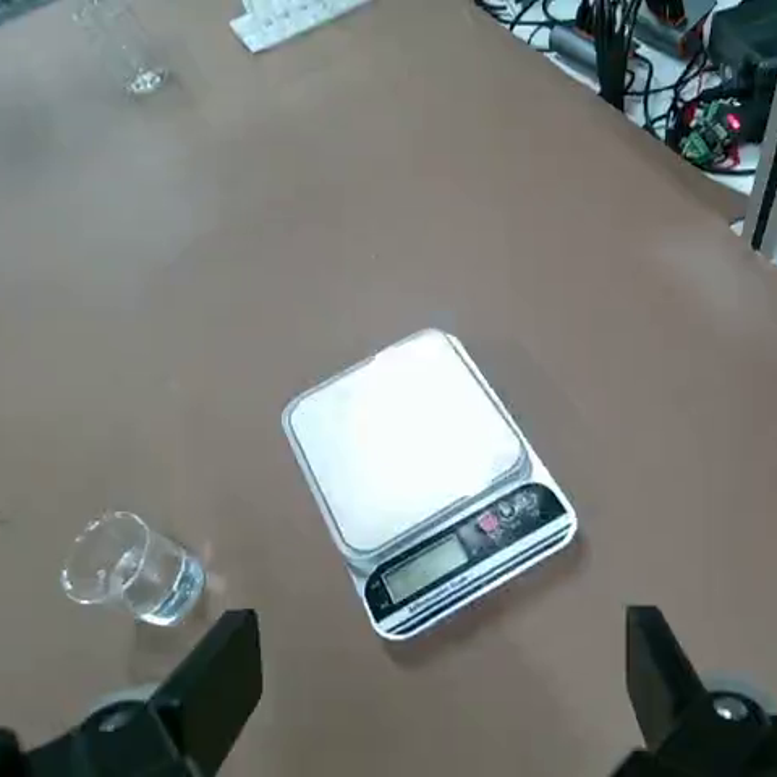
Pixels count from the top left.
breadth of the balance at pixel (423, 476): 14.3 cm
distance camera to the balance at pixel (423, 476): 42.3 cm
